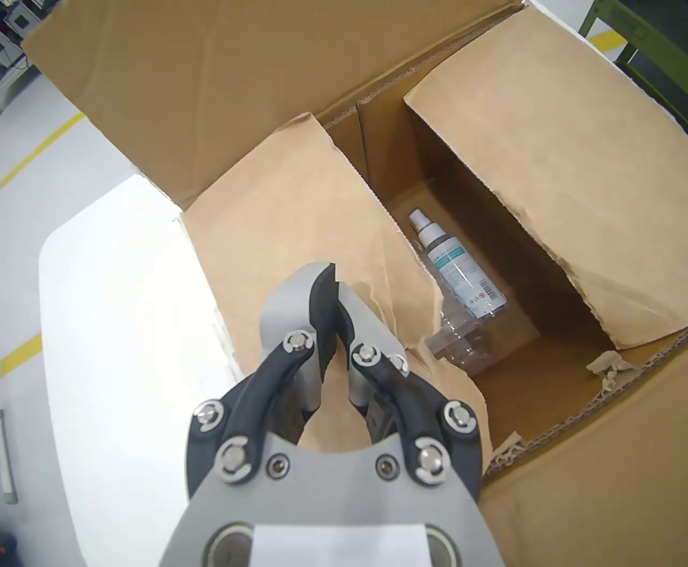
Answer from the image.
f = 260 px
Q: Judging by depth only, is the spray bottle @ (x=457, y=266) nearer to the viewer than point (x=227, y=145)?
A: no
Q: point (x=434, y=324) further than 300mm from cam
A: no
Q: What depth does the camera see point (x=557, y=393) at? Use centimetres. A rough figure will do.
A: about 14cm
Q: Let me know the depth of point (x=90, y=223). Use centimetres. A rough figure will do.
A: about 43cm
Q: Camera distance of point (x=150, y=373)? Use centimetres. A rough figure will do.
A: about 34cm
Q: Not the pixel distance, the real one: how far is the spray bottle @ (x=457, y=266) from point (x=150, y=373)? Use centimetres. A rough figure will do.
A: about 41cm
